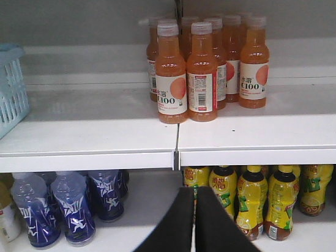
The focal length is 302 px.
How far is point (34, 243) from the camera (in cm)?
71.9
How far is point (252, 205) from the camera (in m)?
0.68
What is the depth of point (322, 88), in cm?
81.4
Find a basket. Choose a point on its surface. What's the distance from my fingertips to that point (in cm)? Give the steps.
Where the fingertips would meet: at (194, 208), depth ≈ 12.0 cm
Basket: at (9, 88), depth ≈ 61.6 cm
Ahead = object depth - fingertip depth = 61.6 - 12.0 = 49.6 cm
Right of the fingertips ≈ -37.2 cm
Down from the fingertips ≈ -11.9 cm
Total distance = sqrt(ahead^2 + right^2 + down^2) = sqrt(49.6^2 + (-37.2)^2 + (-11.9)^2) = 63.1 cm
